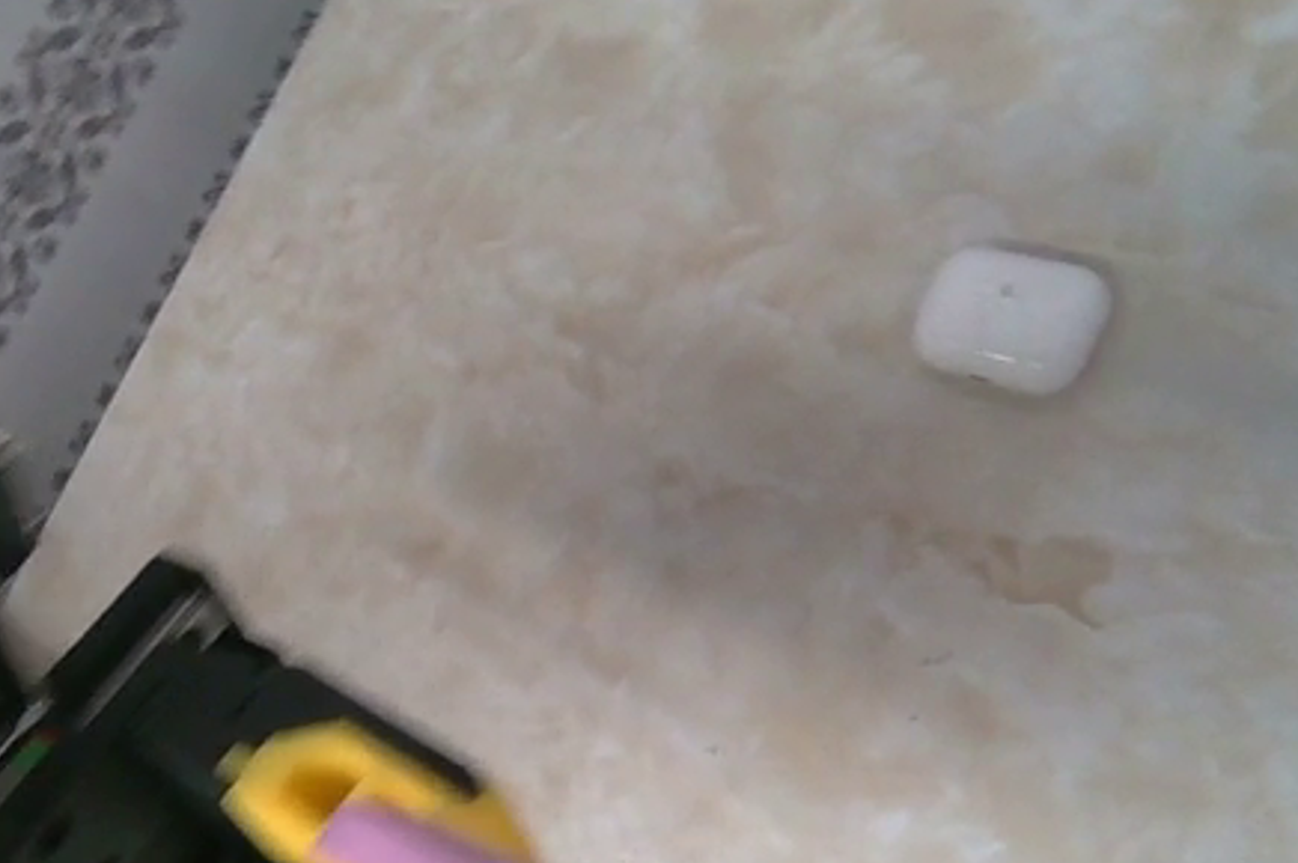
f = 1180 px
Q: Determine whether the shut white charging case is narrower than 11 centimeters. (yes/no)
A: Yes
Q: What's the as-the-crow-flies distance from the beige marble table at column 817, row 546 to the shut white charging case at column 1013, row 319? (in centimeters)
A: About 10.0 centimeters
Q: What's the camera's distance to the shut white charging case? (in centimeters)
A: About 38.5 centimeters
